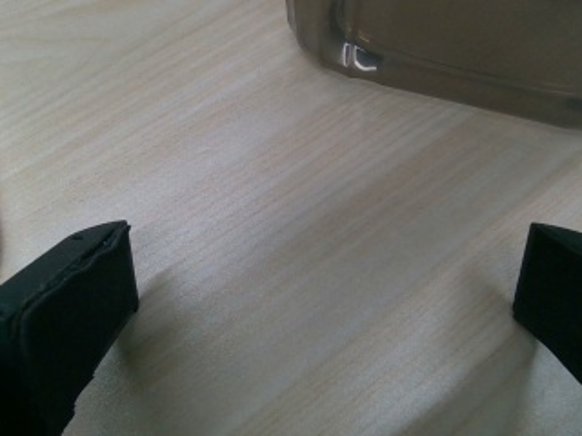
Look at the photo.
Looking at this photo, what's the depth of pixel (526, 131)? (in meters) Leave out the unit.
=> 0.121
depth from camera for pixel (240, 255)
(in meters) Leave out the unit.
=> 0.102
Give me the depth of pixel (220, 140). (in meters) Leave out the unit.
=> 0.118
